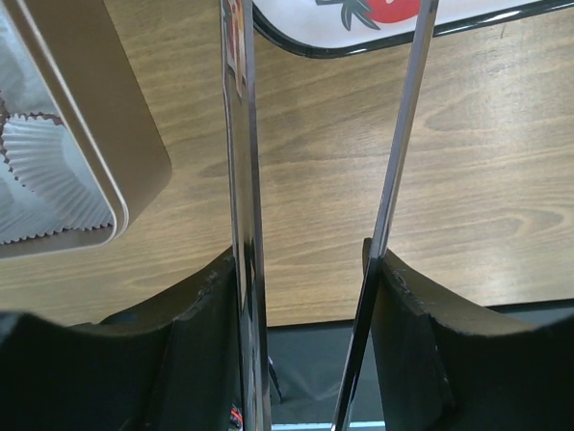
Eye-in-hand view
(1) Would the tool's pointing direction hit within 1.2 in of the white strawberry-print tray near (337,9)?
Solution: No.
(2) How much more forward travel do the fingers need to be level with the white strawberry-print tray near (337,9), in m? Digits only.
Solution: 0.099
